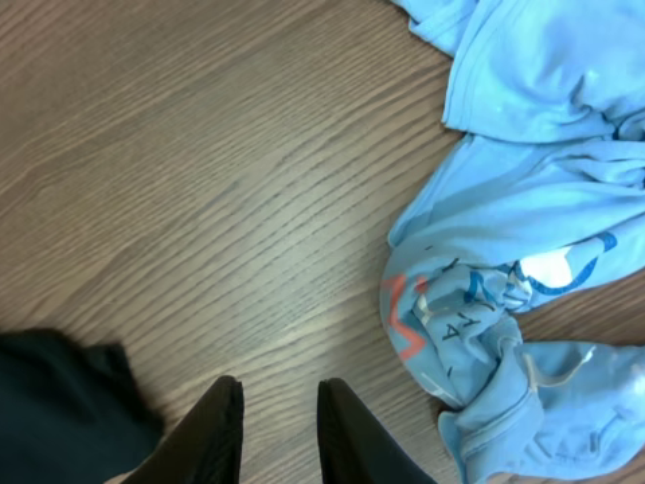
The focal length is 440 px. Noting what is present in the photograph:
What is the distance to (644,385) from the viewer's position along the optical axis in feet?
0.951

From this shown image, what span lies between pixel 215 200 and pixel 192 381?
145 mm

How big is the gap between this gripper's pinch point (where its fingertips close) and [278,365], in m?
0.250

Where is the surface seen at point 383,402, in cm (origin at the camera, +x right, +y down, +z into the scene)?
(4.5, 12.0, 33.2)

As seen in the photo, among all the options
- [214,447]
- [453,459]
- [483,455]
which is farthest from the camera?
[453,459]

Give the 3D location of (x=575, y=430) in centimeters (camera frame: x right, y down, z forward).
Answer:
(16.8, 12.7, 30.9)

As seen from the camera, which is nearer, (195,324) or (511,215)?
(511,215)

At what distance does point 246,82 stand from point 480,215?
203 mm

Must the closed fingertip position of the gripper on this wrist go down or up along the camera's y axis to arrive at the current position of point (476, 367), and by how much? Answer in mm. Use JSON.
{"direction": "down", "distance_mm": 43}

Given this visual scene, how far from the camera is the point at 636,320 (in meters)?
0.326

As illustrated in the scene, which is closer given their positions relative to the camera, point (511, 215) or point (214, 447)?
point (214, 447)

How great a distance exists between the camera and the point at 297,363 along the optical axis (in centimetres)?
33.5

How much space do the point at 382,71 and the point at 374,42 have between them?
0.024m

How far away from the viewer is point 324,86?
0.340 metres

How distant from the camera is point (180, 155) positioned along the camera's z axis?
0.343m

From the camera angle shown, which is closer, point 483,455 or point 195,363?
point 483,455

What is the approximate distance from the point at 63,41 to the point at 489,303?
39.3cm

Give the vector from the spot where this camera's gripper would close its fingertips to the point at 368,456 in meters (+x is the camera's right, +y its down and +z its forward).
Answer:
(0.016, -0.005, -0.034)

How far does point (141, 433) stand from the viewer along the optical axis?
32.7 centimetres

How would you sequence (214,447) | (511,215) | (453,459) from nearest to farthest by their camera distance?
(214,447)
(511,215)
(453,459)

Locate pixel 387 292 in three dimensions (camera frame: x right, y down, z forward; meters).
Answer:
(0.042, 0.034, 0.298)

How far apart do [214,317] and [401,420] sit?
0.528ft

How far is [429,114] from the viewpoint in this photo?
13.23 inches

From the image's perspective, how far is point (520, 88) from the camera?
1.024 feet

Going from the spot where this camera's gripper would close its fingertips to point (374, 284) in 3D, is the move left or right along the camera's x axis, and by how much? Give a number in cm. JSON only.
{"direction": "right", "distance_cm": 4.8}

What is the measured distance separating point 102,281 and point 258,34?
238 millimetres

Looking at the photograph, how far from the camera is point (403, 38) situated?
0.339 metres
